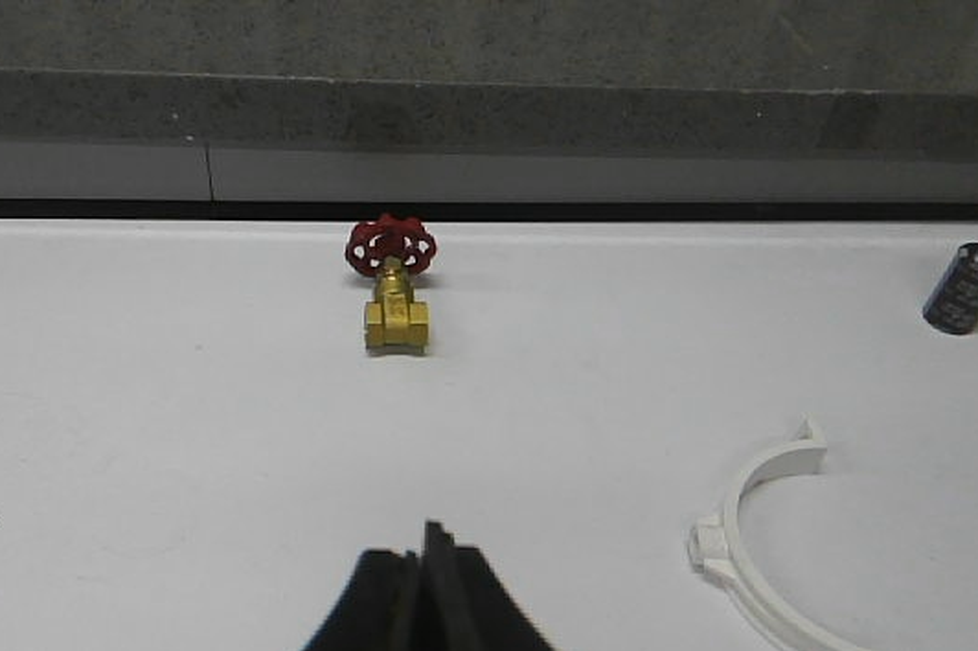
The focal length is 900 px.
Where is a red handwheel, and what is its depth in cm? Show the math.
Pixel: (388, 238)
Edge pixels: (346, 246), (434, 242)
Apparent size = √((434 - 346)² + (246 - 242)²) = 88 px
True size ≈ 5.2 cm
Depth = focal length · true size / apparent size = 900 · 5.2 / 88 = 53.2 cm
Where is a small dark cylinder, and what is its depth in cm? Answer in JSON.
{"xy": [964, 293], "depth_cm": 51.2}
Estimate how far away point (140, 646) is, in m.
0.37
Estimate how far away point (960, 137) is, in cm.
57.0
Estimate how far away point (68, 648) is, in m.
0.36
